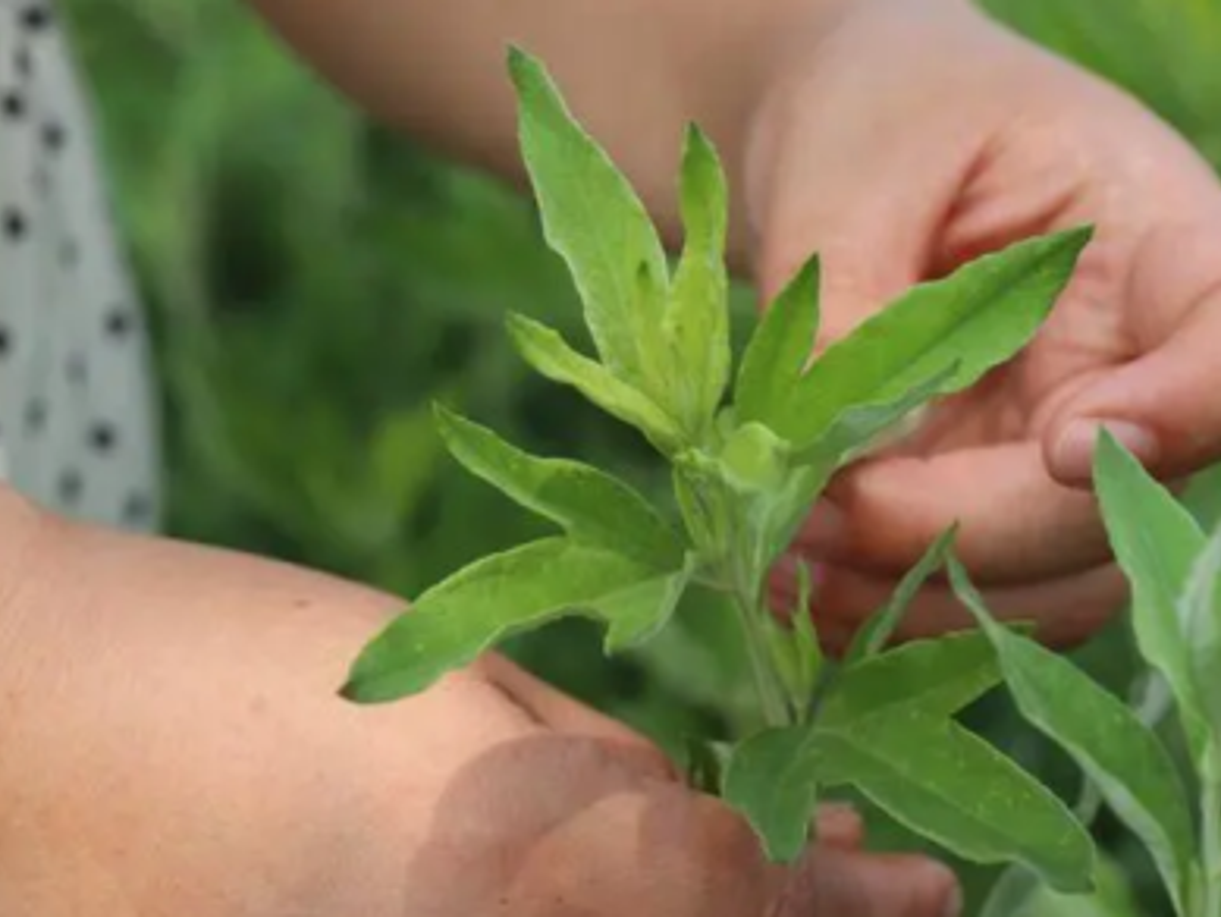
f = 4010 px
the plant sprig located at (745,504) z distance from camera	0.47 metres
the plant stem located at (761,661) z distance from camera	0.49 metres
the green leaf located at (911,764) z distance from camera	0.47 metres
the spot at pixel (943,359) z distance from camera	0.47 metres
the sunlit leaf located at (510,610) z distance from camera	0.46 metres
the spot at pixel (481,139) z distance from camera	0.72 metres
